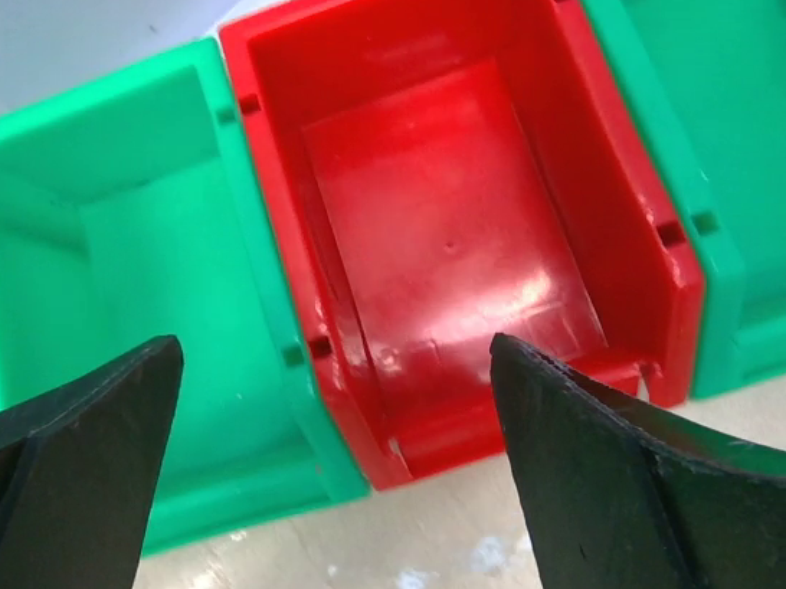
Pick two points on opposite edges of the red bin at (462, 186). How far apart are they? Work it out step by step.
True size ~ 11.8 cm
Edge pixels: (281, 253), (643, 148)
Size in the image = sqrt((643 - 281)**2 + (253 - 148)**2) = 377 px
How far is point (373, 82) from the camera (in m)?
0.254
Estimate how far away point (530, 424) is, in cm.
11.9
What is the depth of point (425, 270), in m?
0.256
